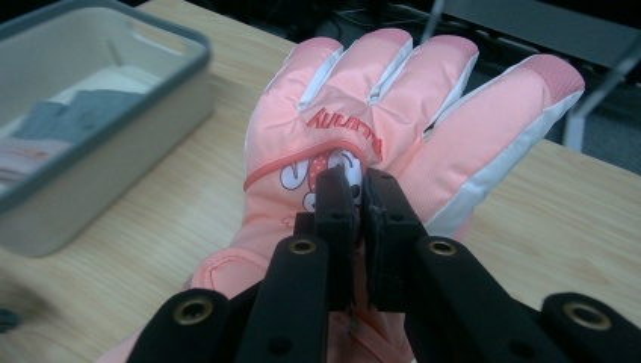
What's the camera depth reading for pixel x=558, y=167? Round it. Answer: The camera is separated from pixel x=558, y=167 by 16 inches.
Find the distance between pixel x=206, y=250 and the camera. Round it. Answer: Pixel x=206, y=250 sits 12 inches from the camera.
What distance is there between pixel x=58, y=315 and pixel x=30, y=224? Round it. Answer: A straight line from pixel x=58, y=315 to pixel x=30, y=224 would be 3 inches long.
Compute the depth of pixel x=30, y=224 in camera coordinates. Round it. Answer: In this image, the depth of pixel x=30, y=224 is roughly 10 inches.
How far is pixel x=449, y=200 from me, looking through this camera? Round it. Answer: In camera coordinates, pixel x=449, y=200 has a depth of 5 inches.
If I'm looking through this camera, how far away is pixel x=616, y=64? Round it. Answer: Pixel x=616, y=64 sits 50 inches from the camera.
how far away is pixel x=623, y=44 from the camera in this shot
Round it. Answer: Along the camera's viewing axis, pixel x=623, y=44 is 48 inches out.
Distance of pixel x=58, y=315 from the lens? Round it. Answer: Pixel x=58, y=315 appears at a camera distance of 10 inches.
